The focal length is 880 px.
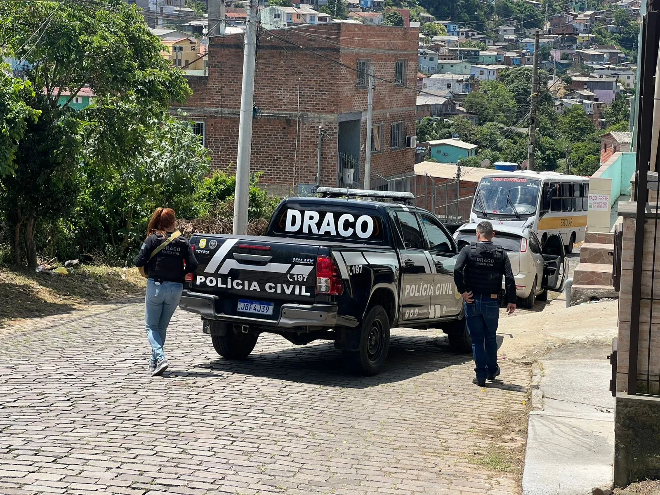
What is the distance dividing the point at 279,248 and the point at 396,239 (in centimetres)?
184

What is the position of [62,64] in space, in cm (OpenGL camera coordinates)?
(-516, 353, -1700)

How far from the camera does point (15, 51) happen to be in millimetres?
16312

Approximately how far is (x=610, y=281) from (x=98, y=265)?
1146 cm

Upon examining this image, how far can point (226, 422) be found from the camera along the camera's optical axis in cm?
754

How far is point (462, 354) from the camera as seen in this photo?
12141 mm

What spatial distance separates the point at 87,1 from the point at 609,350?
41.4 feet

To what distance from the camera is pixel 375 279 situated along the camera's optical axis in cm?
969

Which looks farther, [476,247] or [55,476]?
[476,247]

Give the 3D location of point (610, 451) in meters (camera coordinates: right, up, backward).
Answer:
(2.20, -1.60, -6.89)

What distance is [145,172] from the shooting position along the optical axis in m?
22.0

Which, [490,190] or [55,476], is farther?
[490,190]

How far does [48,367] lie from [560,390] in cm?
556

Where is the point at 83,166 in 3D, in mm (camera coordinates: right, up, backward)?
(-5661, 1858, -20172)

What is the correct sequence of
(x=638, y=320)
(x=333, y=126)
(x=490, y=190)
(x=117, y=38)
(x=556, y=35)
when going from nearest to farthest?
(x=638, y=320) → (x=117, y=38) → (x=490, y=190) → (x=333, y=126) → (x=556, y=35)

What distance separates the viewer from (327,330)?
982cm

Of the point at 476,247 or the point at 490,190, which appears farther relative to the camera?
the point at 490,190

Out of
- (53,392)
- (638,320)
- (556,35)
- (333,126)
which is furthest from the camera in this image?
(556,35)

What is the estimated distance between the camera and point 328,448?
7.07 metres

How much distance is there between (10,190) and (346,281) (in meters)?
10.0

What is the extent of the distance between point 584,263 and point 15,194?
36.6 ft

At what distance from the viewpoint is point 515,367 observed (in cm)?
1112

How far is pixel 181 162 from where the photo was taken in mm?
22156
